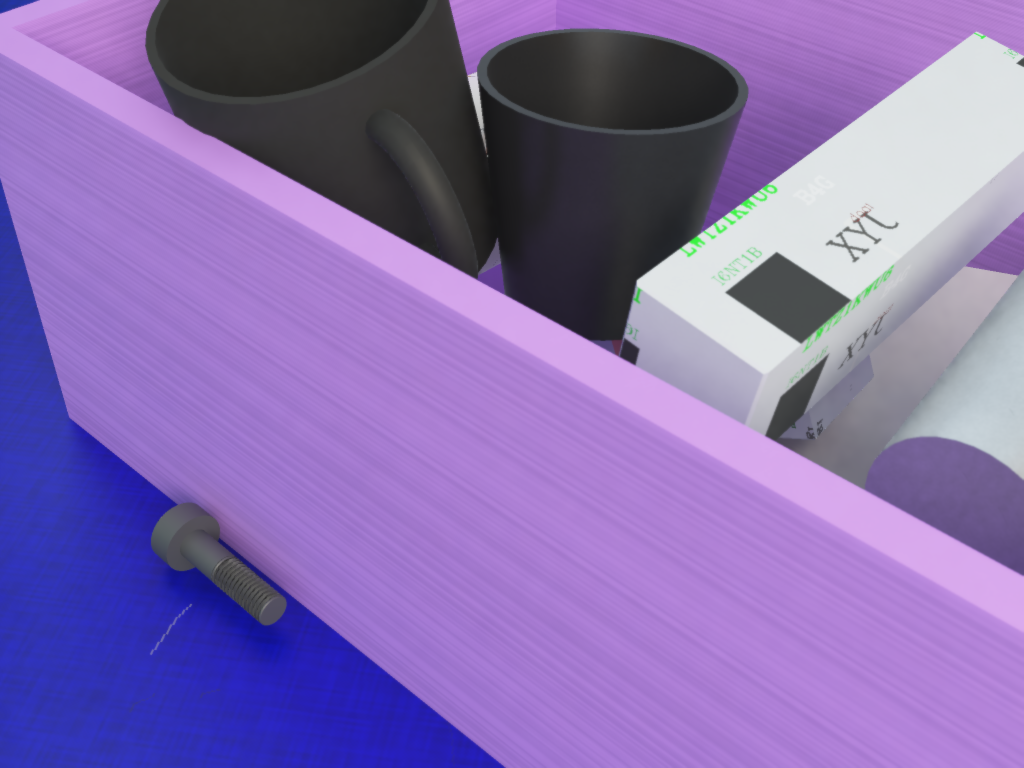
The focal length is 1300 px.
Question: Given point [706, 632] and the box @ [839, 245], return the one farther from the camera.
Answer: box @ [839, 245]

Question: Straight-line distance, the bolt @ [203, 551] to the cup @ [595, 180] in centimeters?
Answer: 19.5

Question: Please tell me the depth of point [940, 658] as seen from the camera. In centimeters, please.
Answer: 25.1

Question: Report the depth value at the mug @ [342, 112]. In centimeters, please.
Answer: 36.0

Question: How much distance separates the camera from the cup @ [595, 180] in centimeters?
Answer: 37.3

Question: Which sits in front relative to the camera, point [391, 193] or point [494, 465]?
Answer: point [494, 465]

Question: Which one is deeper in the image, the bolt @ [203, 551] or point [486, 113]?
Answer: bolt @ [203, 551]

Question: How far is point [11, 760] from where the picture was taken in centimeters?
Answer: 41.0

